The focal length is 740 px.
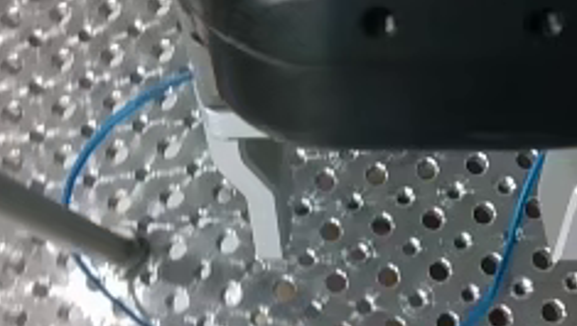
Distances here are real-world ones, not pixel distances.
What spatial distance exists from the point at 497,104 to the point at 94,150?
9.39 inches

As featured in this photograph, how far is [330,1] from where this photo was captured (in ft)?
0.249

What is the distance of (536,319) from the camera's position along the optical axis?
270 mm

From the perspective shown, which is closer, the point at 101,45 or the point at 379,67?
the point at 379,67

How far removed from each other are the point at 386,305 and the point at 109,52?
0.151m

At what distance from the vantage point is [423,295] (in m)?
0.278

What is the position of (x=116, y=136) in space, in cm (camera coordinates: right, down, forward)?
(-6.7, -1.0, 30.5)

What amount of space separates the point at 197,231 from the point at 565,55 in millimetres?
225

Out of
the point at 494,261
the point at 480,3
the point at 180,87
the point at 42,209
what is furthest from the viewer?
the point at 180,87

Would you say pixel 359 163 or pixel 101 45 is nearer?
pixel 359 163

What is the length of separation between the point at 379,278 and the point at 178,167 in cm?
9.0

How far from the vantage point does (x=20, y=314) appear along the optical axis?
29.0cm

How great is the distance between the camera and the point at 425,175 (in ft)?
0.958

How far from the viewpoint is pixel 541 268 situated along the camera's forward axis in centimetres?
28.1

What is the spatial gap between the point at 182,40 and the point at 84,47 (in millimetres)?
40

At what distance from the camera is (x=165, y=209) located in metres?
0.295

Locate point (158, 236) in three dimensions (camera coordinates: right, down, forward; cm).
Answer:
(-5.0, 2.9, 29.3)

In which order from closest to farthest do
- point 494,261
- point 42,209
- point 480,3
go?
point 480,3 < point 42,209 < point 494,261

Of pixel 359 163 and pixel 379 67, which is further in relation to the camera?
pixel 359 163

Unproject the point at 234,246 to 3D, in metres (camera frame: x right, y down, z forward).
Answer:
(-0.021, 0.032, 0.290)

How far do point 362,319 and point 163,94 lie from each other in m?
0.120

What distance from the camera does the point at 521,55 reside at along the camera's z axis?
0.261 ft

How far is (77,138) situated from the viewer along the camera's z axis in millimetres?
306
